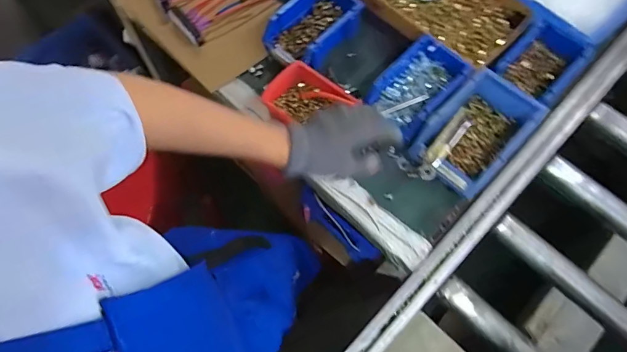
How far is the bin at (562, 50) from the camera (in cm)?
69.2
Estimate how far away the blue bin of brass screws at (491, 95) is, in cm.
64.0
